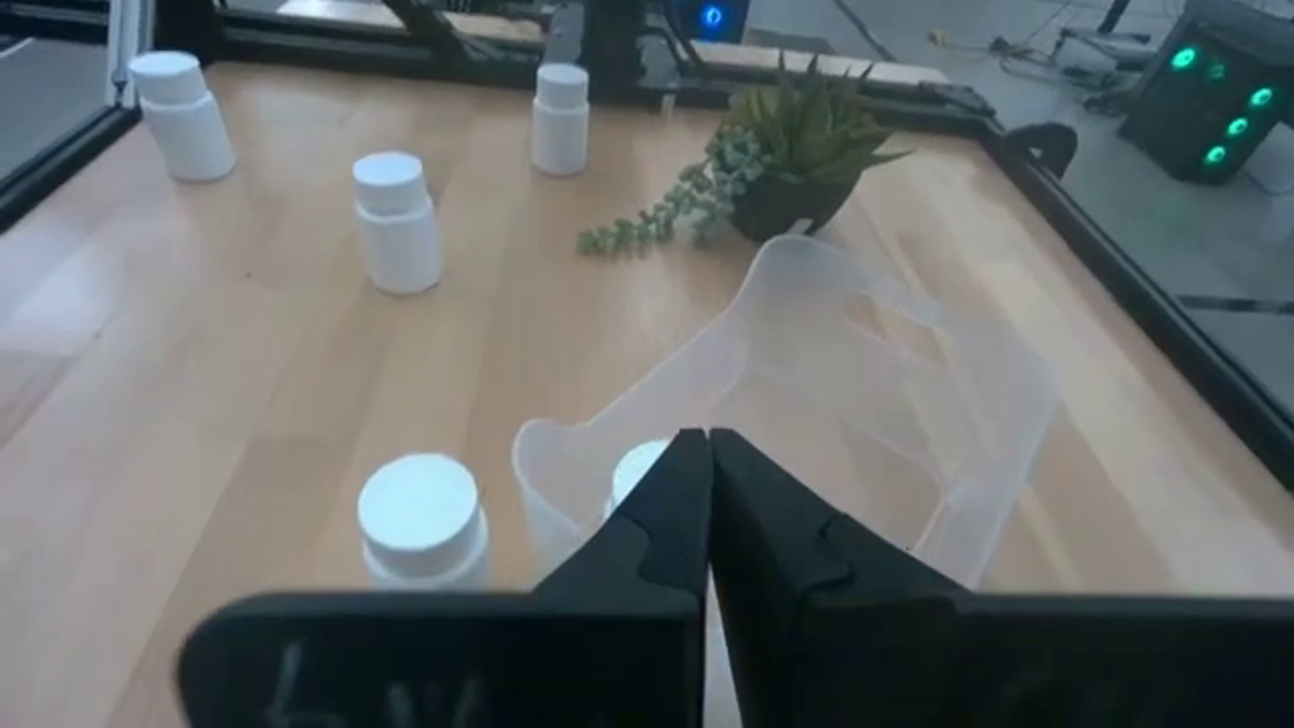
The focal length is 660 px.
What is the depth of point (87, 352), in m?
0.317
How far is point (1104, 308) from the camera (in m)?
0.455
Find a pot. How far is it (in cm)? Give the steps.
Position in the image: (779, 203)
Opposite edges: (734, 212), (841, 205)
Size in pixels = sqrt((841 - 734)^2 + (212 - 205)^2) = 107 px
Actual size: about 7.1 cm
Distance = focal length * actual size / size in pixels = 660 * 7.1 / 107 = 43.8 cm
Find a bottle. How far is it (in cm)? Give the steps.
Position in the image: (176, 102)
Opposite edges: (149, 127), (217, 103)
Size in pixels = sqrt((217 - 149)^2 + (127 - 103)^2) = 72 px
Actual size: about 4.2 cm
Distance = focal length * actual size / size in pixels = 660 * 4.2 / 72 = 38.5 cm
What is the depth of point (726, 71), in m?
0.621
